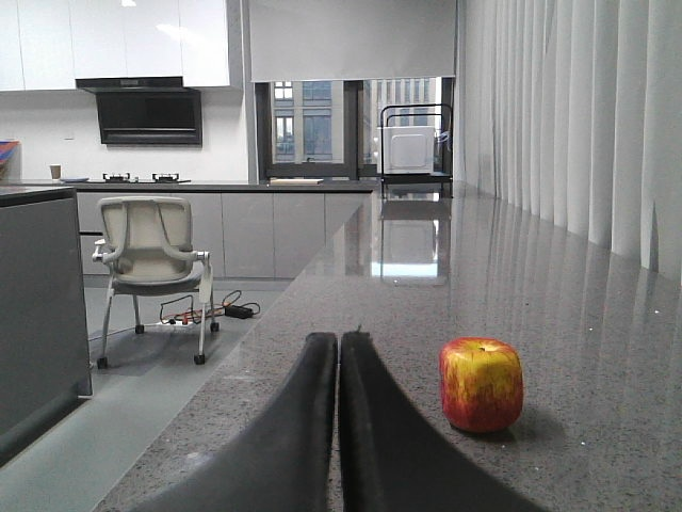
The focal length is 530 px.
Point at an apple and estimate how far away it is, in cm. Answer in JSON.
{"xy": [482, 385], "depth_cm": 39.5}
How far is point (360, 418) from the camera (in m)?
0.087
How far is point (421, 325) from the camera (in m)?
0.681
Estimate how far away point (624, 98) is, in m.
1.090
